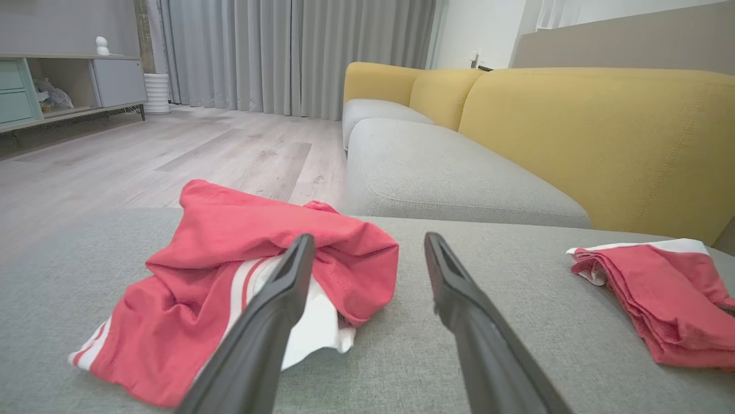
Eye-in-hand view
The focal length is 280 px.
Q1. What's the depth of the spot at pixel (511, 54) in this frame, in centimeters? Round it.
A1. ~162 centimeters

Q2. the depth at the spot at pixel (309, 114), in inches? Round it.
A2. ~133 inches

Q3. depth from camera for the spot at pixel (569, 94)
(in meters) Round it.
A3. ~0.83 meters

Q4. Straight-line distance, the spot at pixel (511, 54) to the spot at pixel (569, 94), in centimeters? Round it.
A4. ~101 centimeters

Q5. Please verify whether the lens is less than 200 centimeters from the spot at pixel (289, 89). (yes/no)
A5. no

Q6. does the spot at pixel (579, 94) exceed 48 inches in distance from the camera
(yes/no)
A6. no

